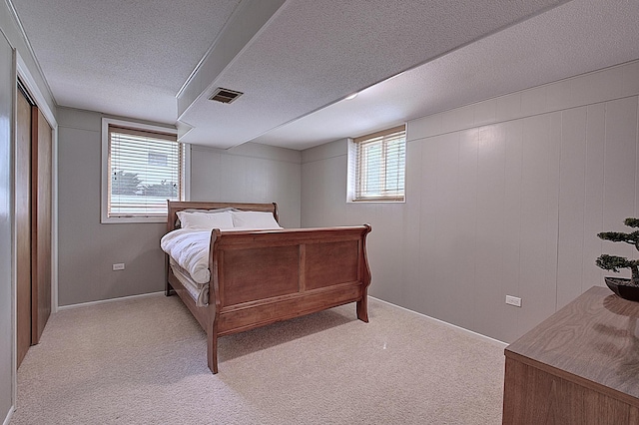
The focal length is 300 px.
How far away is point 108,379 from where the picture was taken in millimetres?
1996

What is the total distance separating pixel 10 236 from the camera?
167 centimetres

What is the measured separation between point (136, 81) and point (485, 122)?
10.3 feet

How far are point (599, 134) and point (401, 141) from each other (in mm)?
1823

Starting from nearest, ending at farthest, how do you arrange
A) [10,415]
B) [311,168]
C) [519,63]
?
[10,415]
[519,63]
[311,168]

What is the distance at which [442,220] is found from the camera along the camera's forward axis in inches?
122

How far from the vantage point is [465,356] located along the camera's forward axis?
2.39 m

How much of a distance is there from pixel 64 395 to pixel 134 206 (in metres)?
2.41

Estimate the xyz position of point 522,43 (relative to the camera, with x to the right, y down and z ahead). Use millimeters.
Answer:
(1227, -1022, 1802)

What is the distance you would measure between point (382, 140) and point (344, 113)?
0.88 metres

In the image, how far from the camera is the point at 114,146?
3646mm

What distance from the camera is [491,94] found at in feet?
8.57

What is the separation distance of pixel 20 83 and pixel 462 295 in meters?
3.88

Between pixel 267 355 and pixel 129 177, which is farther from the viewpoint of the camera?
pixel 129 177

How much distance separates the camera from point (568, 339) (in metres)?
0.90

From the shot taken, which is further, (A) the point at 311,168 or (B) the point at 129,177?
(A) the point at 311,168

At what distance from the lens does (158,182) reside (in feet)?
12.9

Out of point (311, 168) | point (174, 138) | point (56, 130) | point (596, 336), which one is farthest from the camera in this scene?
point (311, 168)

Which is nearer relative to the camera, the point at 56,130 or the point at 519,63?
the point at 519,63

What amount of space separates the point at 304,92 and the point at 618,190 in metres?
2.31

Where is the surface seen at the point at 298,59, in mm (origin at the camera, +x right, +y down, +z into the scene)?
(-126, -902, 1757)

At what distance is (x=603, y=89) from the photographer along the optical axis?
83.8 inches

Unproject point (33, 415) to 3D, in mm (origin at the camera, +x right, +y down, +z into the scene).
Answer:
(-1576, 1120, 1645)
